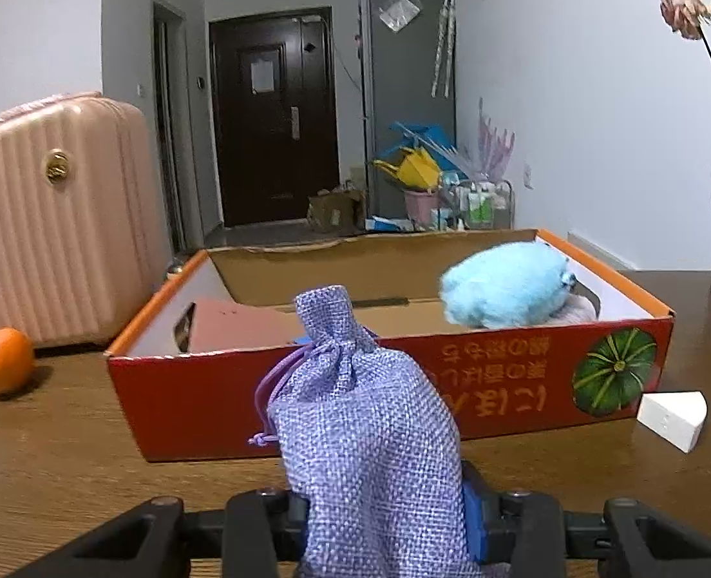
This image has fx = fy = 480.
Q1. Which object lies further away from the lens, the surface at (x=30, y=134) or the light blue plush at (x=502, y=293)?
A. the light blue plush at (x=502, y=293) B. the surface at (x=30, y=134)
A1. B

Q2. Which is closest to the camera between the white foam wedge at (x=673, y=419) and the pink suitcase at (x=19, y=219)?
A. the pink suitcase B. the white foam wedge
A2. B

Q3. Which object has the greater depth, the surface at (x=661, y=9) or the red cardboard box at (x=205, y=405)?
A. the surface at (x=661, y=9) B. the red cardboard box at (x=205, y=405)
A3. A

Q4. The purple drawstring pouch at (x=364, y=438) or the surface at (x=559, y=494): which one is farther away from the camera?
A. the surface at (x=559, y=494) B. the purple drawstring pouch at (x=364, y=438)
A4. A

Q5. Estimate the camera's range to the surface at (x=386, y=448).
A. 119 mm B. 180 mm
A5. A

